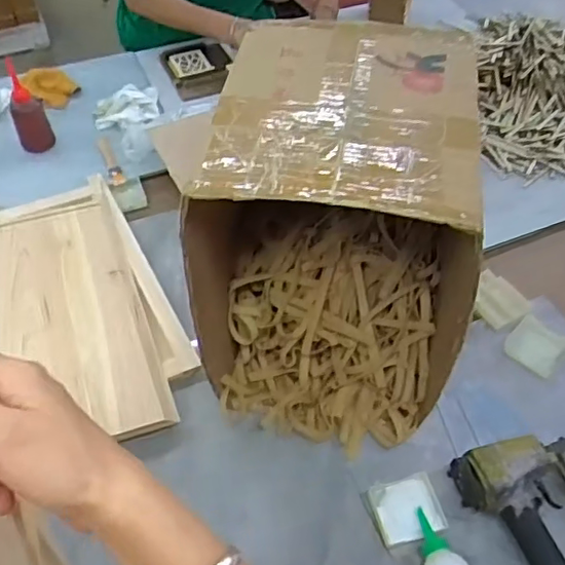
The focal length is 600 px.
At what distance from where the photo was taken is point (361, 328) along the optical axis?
0.716 m

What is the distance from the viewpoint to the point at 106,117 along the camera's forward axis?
1.156m

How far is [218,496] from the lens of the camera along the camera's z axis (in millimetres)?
715

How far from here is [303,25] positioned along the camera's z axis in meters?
0.647

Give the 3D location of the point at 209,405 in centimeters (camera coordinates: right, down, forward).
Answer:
(-9.5, 16.0, 78.5)

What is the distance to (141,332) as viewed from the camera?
83.6 centimetres

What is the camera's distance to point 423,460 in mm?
728

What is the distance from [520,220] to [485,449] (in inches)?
19.65

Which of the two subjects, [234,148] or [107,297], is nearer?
[234,148]

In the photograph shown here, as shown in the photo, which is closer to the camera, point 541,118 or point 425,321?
point 425,321

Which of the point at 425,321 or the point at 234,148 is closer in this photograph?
the point at 234,148

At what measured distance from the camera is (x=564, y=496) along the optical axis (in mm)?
695

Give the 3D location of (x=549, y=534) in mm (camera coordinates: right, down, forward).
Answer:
(292, 276, 662)

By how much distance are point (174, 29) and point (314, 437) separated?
3.221 feet

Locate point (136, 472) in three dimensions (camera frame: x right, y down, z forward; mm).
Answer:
(-78, 101, 322)

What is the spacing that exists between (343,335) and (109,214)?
472 millimetres

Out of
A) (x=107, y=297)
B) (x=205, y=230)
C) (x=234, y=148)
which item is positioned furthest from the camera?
(x=107, y=297)

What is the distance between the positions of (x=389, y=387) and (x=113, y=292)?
0.417 metres

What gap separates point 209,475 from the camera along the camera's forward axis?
28.40 inches

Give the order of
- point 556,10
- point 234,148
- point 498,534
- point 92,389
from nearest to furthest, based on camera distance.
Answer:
point 234,148
point 498,534
point 92,389
point 556,10

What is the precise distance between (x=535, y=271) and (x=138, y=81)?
0.920m

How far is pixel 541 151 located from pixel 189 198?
0.806m

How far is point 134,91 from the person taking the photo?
1168 millimetres
